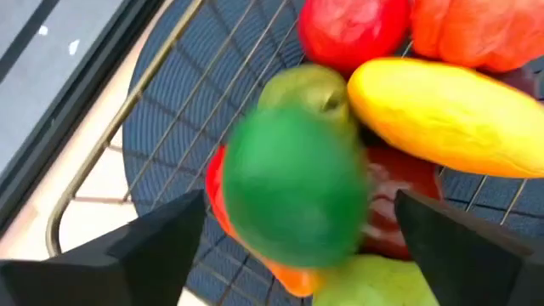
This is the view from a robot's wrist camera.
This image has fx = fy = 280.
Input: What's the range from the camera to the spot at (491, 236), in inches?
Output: 2.6in
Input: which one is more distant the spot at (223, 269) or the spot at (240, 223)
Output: the spot at (223, 269)
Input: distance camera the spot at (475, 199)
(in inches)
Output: 8.9in
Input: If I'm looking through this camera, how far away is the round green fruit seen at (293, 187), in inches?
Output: 4.4in
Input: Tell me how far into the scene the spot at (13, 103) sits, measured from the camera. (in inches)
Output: 9.9in
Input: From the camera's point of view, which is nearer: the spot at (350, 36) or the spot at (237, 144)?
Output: the spot at (237, 144)
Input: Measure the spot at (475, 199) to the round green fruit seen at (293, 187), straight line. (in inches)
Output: 7.7in
